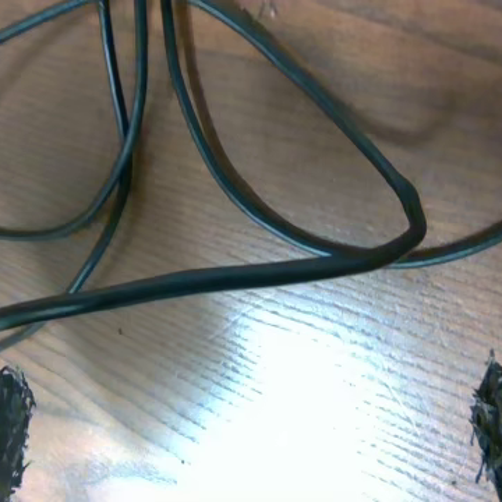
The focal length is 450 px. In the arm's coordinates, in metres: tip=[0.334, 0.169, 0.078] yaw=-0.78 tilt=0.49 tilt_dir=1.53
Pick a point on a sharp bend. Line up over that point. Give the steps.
Sharp bend: pixel (413, 223)
Spot straight below the gripper: (317, 323)
Error right in the picture: about 0.034 m
Error up in the picture: about 0.039 m
Picture right, in the arm's axes = (cos(yaw), sin(yaw)) = (cos(-0.78), sin(-0.78)) = (0.711, -0.703)
Picture up, in the arm's axes = (-sin(yaw), cos(yaw)) = (0.703, 0.711)
Move = error right * picture right + error up * picture up = 0.034 * (0.711, -0.703) + 0.039 * (0.703, 0.711) = (0.052, 0.004) m
Target = tip + move = (0.334, 0.169) + (0.052, 0.004) = (0.386, 0.173) m
Length of the move = sqrt(0.052^2 + 0.004^2) = 0.052 m
Lined up already (within 0.02 m)? 0.052 >= 0.02, so no
